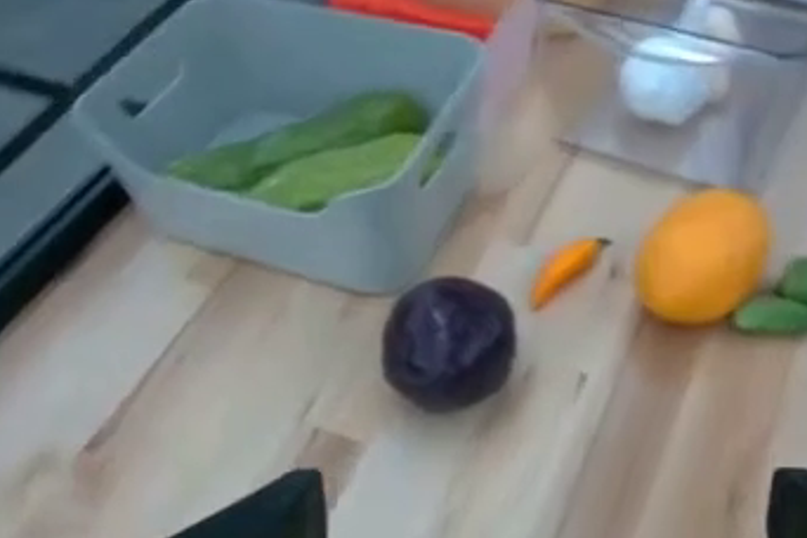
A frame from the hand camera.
[request] Would cropping away the left half of this picture keep the small orange pepper @ (572, 260) in view?
[reply] yes
[request] For the quickest grab of the small orange pepper @ (572, 260), should the gripper parked at the right or left edge of the picture be used?
[reply] right
